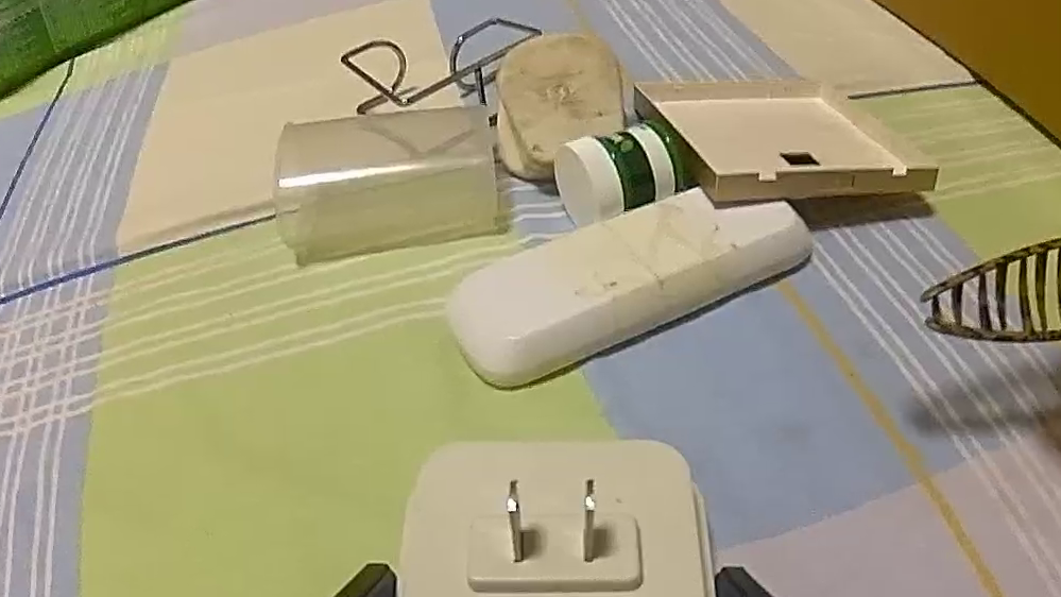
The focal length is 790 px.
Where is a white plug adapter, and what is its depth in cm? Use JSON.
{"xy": [553, 564], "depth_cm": 13.5}
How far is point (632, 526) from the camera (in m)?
0.139
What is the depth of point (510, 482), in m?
0.137
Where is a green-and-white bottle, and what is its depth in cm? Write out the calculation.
Pixel: (617, 176)
Edge pixels: (613, 133), (638, 208)
Apparent size = √((638 - 613)² + (208 - 133)²) = 79 px
Actual size ≈ 2.6 cm
Distance from the camera = focal length × actual size / apparent size = 790 × 2.6 / 79 = 26.0 cm
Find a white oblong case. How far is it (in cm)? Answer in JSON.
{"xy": [633, 293], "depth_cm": 21.8}
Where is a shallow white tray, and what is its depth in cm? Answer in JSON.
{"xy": [782, 139], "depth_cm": 27.2}
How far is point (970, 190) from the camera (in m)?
0.270
